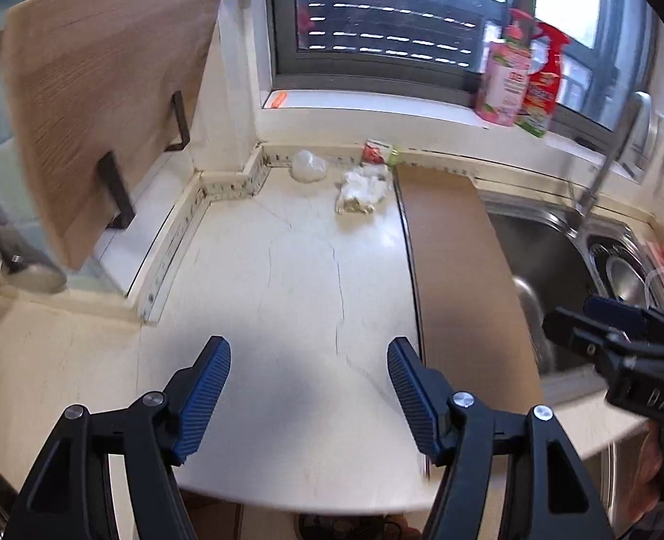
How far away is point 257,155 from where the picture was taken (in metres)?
0.520

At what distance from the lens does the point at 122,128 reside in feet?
0.668

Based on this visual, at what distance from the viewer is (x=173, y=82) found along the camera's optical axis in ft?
0.871

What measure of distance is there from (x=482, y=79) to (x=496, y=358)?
568 mm

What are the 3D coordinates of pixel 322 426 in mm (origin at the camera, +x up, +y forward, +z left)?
(-166, 284, 8)

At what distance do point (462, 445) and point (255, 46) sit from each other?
58.7 centimetres

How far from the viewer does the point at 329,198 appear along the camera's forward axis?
505mm

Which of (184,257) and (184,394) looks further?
(184,257)

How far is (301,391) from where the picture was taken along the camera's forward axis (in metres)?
0.307

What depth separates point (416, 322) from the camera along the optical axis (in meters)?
0.365

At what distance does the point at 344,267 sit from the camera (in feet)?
1.359

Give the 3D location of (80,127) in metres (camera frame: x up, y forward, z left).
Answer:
(0.107, 0.141, 0.184)

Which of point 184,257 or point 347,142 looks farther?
point 347,142

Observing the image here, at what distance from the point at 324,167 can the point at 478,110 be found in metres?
0.389

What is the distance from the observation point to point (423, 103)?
54.3cm

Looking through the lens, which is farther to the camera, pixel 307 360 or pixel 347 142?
pixel 347 142

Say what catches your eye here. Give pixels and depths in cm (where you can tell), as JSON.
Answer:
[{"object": "pale counter", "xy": [279, 296], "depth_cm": 38.1}, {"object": "small red-and-white wrapper", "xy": [374, 151], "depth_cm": 53.3}, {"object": "wooden cutting board", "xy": [98, 119], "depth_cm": 16.0}, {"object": "bin", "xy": [337, 532]}, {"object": "clear plastic wad", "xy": [308, 167]}, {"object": "crumpled white tissue", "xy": [358, 193], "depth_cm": 46.6}]

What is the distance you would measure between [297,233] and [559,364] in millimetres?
668
